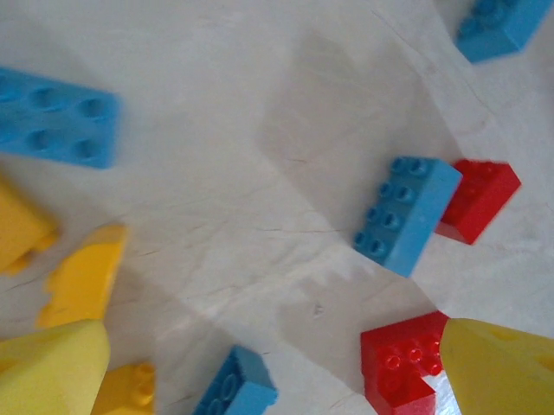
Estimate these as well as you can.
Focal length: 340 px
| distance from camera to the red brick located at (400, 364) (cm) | 20.7 |
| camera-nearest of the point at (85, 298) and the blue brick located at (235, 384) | point at (85, 298) |
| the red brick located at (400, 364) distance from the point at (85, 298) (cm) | 18.0 |
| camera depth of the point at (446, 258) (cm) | 23.0 |
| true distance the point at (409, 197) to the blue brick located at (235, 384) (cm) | 13.3 |
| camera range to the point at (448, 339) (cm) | 9.0 |
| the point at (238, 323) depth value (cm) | 19.3 |
